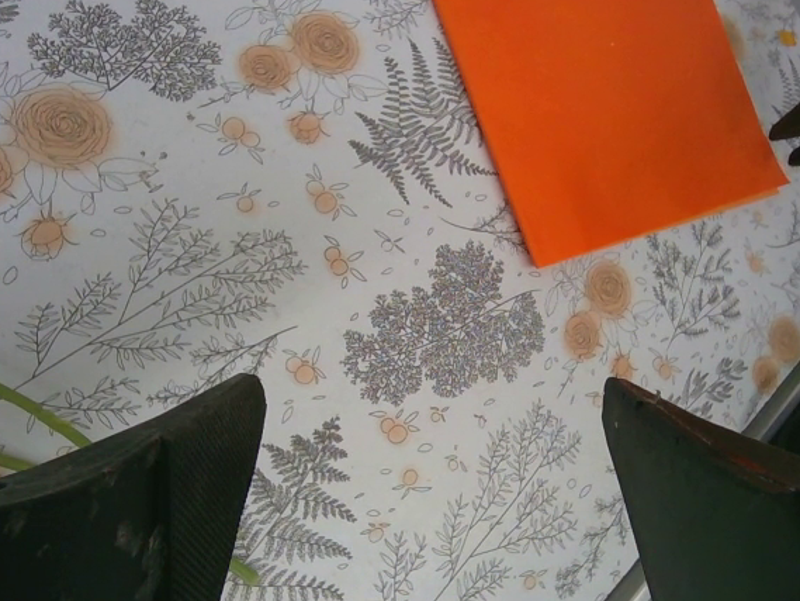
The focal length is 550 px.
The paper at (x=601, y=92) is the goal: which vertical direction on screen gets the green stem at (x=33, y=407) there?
up
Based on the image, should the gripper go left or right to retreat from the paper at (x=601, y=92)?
left
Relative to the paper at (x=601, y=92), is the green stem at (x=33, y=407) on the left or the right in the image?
left
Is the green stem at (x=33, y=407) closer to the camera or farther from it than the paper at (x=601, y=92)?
closer
